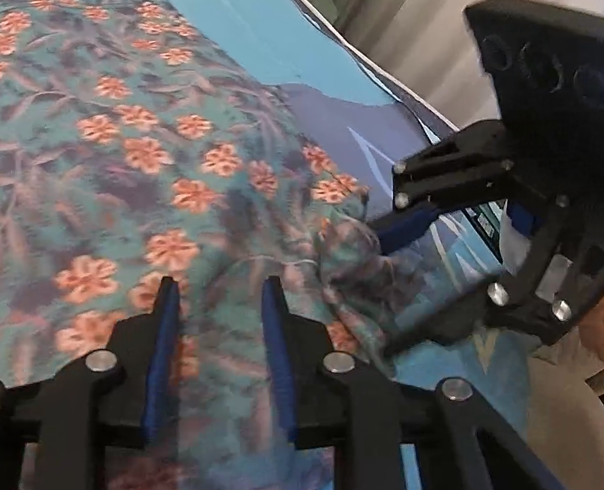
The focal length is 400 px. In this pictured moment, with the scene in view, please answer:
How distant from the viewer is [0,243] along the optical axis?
4.32 inches

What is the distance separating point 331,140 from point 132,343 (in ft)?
0.69

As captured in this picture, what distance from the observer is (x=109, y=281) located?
12.8 centimetres

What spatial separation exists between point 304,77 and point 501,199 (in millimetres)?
204

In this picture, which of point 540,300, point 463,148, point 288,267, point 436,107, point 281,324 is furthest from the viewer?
point 436,107

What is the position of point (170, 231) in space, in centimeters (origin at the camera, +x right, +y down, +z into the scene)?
(-5.2, -0.5, 15.2)

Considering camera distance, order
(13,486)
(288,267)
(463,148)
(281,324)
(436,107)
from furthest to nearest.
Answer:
(436,107) > (463,148) > (288,267) > (281,324) > (13,486)

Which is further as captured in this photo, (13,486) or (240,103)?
(240,103)

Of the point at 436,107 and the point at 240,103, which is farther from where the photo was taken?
the point at 436,107

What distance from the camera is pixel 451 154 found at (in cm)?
20.5

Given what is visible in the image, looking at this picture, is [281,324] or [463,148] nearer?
[281,324]

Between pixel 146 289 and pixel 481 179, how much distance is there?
16.0 centimetres

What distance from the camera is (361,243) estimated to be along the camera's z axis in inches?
6.74

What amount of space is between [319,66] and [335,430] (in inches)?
15.53

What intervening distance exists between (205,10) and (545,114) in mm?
273

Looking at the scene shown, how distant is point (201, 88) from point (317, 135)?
0.09m

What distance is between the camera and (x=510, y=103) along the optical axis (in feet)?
0.54

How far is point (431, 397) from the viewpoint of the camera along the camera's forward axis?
0.08 meters

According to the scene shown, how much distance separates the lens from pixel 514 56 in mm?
139

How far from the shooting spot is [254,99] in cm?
21.3

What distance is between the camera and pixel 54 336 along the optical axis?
10.8cm

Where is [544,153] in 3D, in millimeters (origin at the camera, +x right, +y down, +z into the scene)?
(119, -38, 162)

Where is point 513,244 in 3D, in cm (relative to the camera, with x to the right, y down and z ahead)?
(11.9, 0.4, 19.9)
